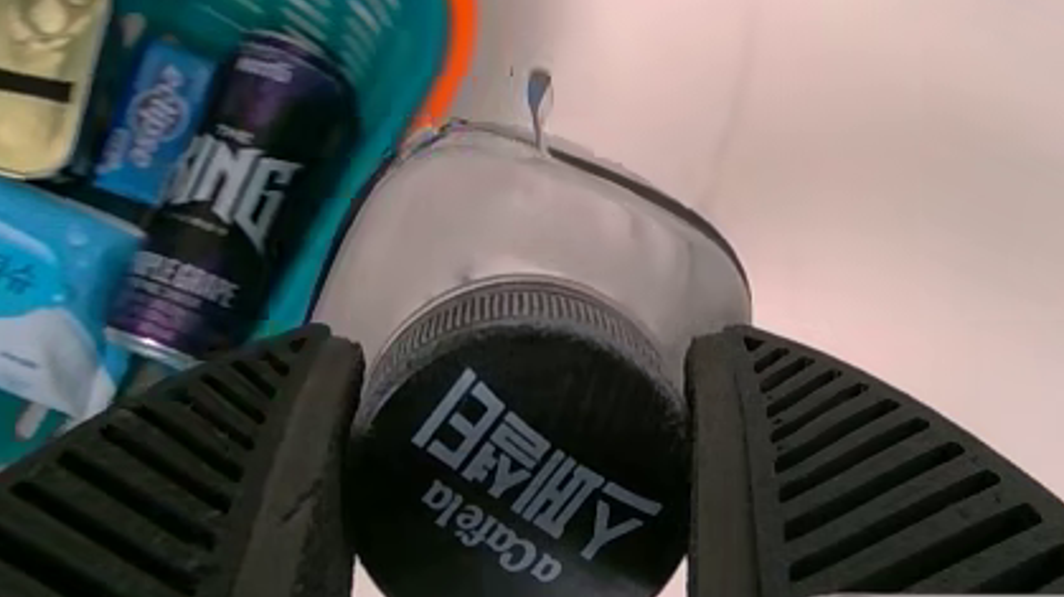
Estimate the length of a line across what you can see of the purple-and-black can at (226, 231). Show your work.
Actual size ≈ 15.6 cm
Edges: (166, 361), (313, 46)
Apparent size = √((313 - 166)² + (361 - 46)²) = 348 px
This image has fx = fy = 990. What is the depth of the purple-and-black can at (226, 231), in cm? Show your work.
Distance = focal length × actual size / apparent size = 990 × 15.6 / 348 = 44.4 cm
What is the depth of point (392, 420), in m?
0.107
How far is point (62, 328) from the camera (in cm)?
43.1
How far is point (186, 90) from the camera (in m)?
0.470
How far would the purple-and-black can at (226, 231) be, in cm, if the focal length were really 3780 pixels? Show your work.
Distance = focal length × actual size / apparent size = 3780 × 15.6 / 348 = 169.4 cm
